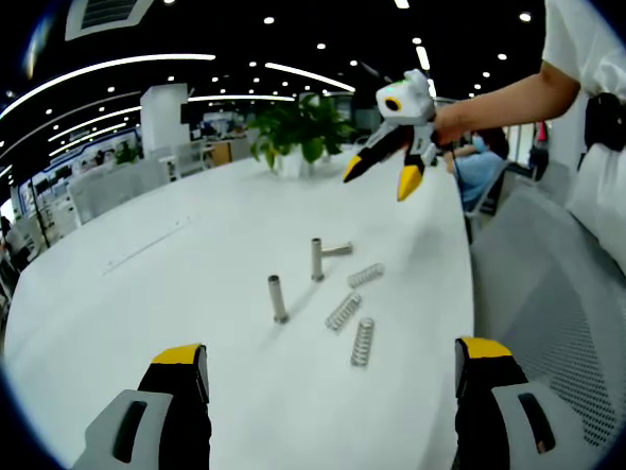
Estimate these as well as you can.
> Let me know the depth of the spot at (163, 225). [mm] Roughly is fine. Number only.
479
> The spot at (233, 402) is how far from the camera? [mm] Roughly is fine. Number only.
144
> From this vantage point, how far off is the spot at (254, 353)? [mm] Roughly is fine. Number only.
193
